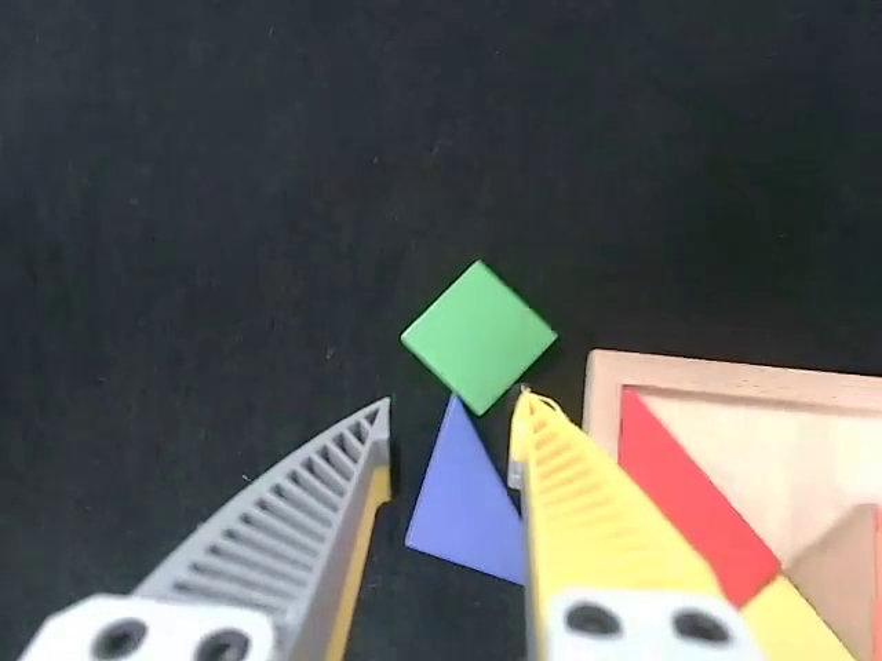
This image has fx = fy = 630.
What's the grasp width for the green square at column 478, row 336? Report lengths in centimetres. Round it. 3
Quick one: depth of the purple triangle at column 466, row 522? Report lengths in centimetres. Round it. 18
